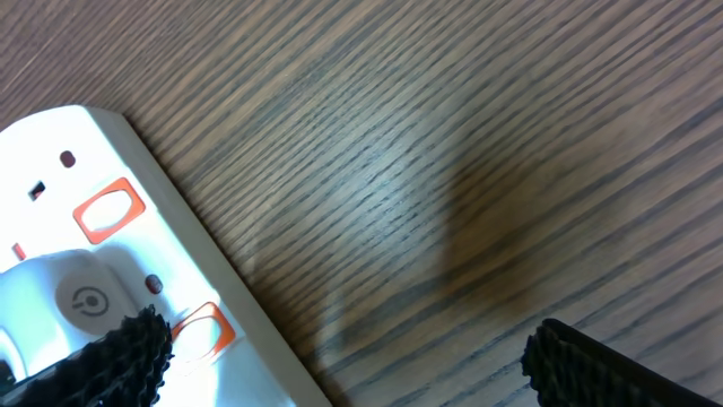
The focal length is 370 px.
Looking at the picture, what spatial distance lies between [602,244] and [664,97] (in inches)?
1.95

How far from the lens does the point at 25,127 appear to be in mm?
134

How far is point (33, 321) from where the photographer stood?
93mm

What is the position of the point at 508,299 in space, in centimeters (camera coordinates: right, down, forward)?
(5.2, 3.3, 12.5)

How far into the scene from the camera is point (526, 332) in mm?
124

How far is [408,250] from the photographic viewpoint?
0.432 ft

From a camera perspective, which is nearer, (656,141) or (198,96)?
(656,141)

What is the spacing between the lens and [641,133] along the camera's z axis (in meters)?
0.115

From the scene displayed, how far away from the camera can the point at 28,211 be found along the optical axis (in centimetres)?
13.4

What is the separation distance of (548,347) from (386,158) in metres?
0.076

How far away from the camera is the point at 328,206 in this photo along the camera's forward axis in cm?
13.7

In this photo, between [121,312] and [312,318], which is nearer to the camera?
[121,312]

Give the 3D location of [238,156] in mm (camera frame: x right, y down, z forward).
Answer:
(-47, -18, 144)

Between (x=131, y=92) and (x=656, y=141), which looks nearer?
(x=656, y=141)

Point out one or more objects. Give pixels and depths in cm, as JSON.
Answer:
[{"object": "red switch", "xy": [110, 211], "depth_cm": 12.8}]

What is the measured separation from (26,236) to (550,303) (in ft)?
0.620

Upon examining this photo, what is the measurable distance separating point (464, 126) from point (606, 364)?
0.081m

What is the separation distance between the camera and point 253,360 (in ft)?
0.399
